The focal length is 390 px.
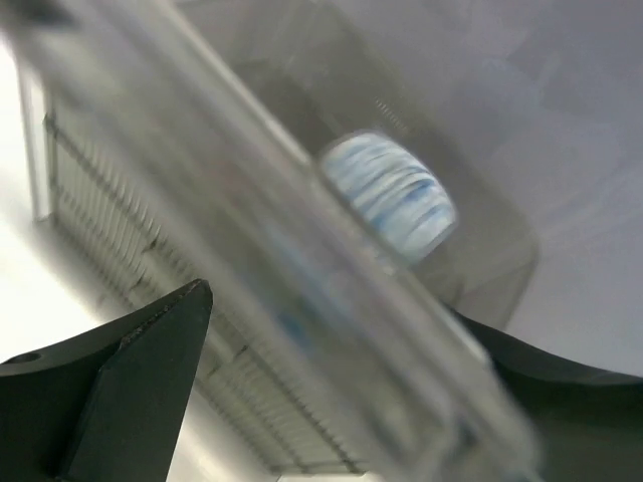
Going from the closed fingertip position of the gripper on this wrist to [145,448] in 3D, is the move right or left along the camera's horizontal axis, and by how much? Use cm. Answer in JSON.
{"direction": "left", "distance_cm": 3.7}

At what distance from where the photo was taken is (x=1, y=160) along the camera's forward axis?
0.908ft

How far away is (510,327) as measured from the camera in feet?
1.138

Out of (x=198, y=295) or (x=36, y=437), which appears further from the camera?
(x=198, y=295)

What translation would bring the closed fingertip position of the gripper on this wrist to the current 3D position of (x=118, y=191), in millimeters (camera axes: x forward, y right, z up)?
(46, -96, 44)

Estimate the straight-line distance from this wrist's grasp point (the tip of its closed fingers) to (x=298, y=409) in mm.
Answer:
74

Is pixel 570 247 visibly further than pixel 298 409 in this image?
Yes

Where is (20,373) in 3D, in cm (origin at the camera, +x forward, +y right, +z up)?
(6.2, -4.8, -2.0)

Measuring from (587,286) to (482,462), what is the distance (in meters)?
0.270

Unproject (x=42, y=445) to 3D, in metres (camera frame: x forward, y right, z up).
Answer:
(0.063, -0.045, -0.032)

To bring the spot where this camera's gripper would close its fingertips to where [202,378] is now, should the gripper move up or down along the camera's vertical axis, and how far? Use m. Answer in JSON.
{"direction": "down", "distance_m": 0.068}

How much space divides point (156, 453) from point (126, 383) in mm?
29

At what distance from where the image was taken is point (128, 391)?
3.44 inches

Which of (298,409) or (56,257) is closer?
(298,409)

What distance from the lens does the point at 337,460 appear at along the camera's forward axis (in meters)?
0.190

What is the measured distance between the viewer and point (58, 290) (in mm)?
258

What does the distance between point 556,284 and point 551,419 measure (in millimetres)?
294

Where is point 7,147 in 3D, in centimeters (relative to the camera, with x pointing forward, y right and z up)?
(28.3, -22.9, 7.3)

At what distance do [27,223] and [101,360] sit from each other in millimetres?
249

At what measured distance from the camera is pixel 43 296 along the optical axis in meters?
0.251

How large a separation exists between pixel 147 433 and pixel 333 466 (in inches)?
5.01

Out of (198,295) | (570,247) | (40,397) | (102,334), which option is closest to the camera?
(40,397)

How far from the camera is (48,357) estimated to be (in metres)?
0.076

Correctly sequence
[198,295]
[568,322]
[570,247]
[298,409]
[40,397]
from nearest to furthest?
[40,397] < [198,295] < [298,409] < [570,247] < [568,322]

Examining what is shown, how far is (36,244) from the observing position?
0.263 m

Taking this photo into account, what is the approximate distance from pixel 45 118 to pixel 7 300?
11.6cm

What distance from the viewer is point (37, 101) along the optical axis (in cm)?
20.5
